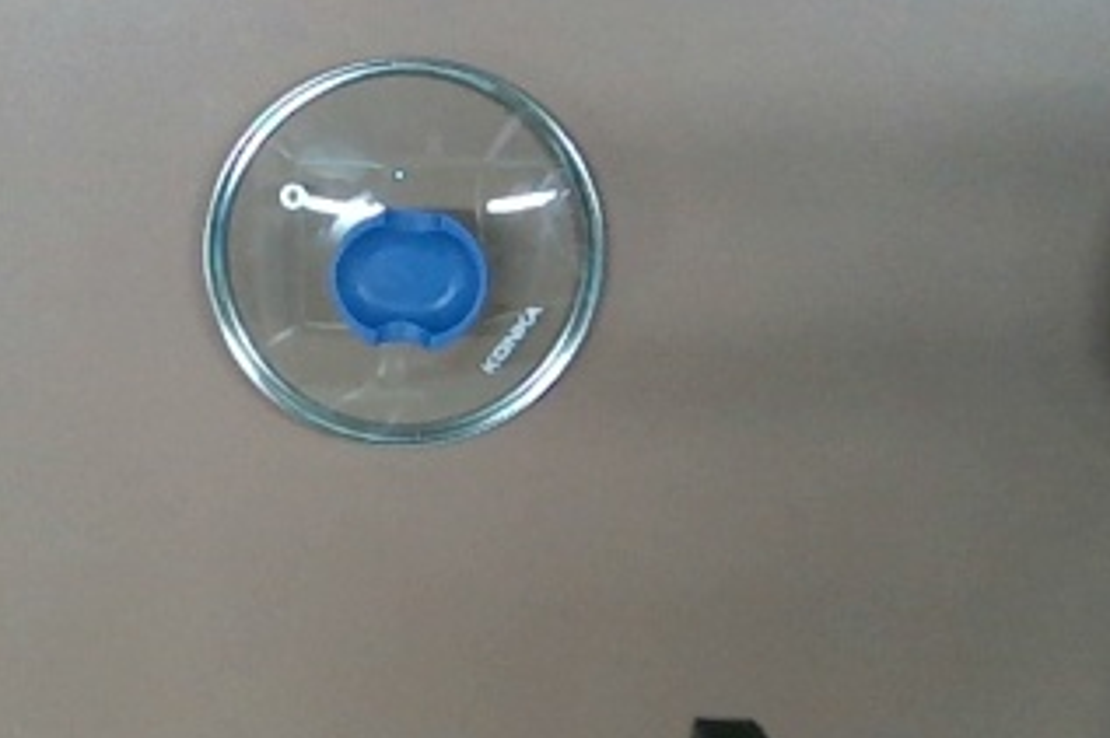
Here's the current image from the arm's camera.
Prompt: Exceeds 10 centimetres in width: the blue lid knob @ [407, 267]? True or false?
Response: False

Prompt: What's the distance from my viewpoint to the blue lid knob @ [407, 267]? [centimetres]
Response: About 53.0 centimetres

